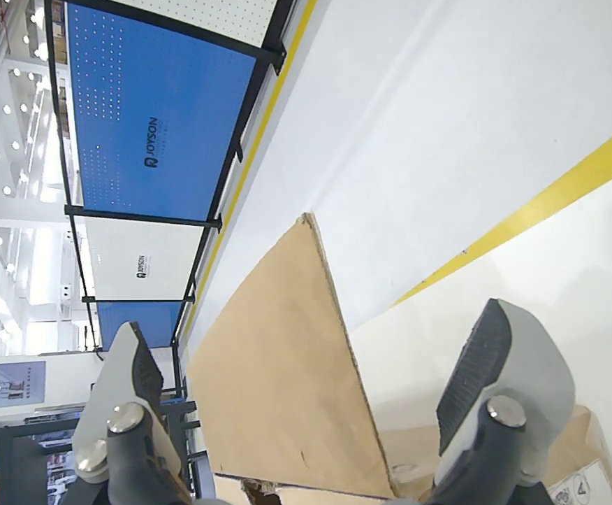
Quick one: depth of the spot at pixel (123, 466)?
Around 2.8 in.
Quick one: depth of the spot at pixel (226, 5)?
Around 69.4 in.
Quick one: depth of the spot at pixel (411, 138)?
Around 44.8 in.
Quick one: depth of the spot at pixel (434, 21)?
Around 42.1 in.
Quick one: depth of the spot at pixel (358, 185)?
Around 53.8 in.
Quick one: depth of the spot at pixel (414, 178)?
Around 43.7 in.
